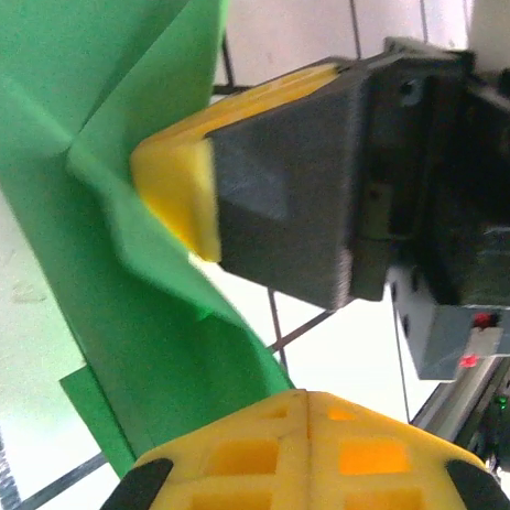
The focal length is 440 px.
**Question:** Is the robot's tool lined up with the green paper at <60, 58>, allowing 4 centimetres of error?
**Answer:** no

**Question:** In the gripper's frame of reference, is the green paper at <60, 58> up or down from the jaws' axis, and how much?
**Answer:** up: 0.068 metres

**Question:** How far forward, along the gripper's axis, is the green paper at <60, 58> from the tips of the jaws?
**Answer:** approx. 0.054 metres

